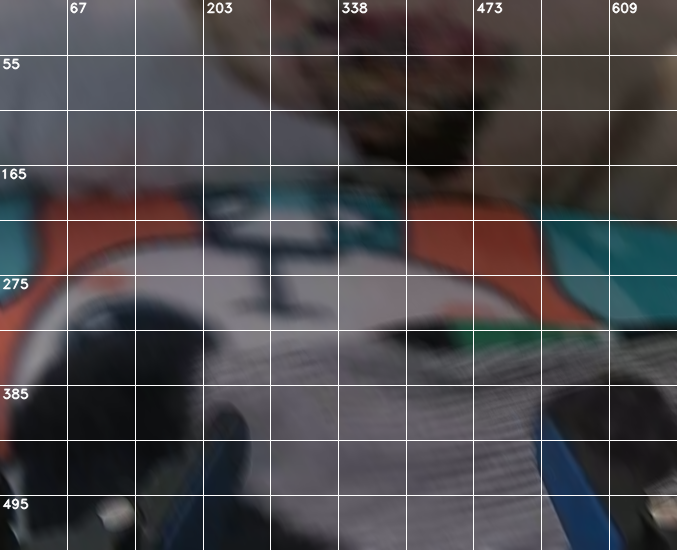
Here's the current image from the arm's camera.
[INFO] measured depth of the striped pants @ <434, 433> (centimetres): 22.5
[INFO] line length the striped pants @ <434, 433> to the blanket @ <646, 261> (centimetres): 34.5
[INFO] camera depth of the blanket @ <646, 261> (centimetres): 42.1
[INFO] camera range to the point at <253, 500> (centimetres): 18.9
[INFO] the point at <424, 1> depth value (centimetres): 26.6
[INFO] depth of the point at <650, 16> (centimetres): 26.4
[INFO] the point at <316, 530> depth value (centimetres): 18.3
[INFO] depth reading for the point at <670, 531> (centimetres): 5.7
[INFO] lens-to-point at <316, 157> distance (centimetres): 37.6
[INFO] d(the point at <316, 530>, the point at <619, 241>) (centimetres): 41.9
